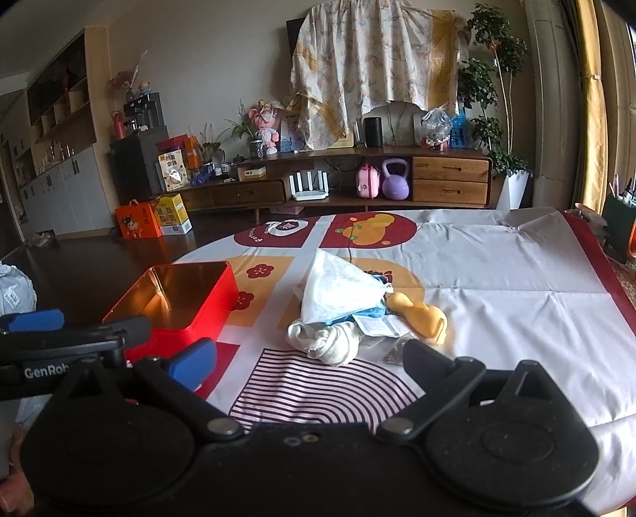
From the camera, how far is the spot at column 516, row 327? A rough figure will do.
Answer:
35 centimeters or so.
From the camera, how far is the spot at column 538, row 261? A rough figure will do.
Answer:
47 centimeters or so.
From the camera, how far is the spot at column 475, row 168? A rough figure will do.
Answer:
152 centimeters or so.
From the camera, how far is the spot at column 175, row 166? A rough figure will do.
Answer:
210 centimeters or so.
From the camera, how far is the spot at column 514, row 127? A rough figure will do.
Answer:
142 centimeters or so.
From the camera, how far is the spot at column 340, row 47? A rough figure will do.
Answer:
153 centimeters or so.
